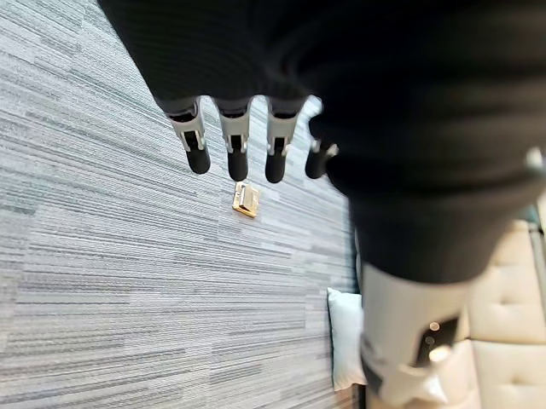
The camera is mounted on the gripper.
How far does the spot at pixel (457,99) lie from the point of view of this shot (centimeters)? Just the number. 4.8
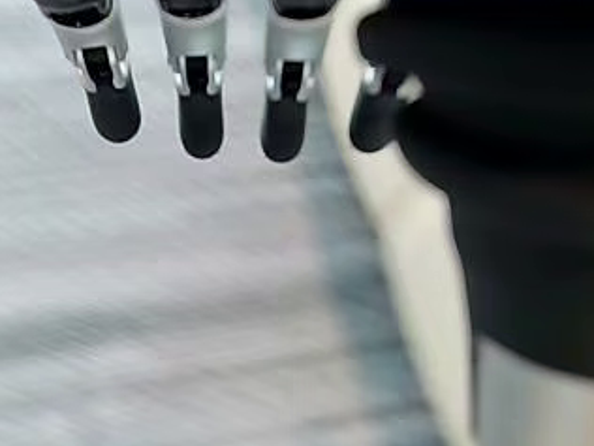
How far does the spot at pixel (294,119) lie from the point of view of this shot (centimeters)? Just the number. 19.2
